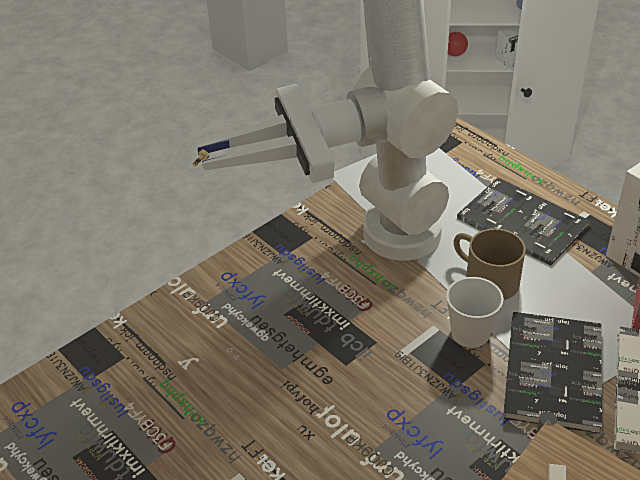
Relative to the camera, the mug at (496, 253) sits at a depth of 4.9 ft.
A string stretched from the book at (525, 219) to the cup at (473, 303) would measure 0.8 ft.
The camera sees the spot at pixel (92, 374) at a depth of 4.5 ft.
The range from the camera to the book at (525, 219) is 5.1 ft.
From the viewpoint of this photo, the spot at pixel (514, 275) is 4.6 ft away.
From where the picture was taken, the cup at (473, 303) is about 4.6 ft away.
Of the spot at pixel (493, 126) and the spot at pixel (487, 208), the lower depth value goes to the spot at pixel (487, 208).
